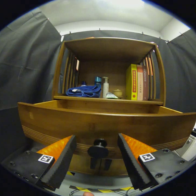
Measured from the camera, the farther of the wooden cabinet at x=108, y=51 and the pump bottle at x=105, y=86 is the pump bottle.
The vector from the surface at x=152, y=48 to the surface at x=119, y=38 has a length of 8.7 inches.
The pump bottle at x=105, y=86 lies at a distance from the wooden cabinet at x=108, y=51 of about 11.7 inches.
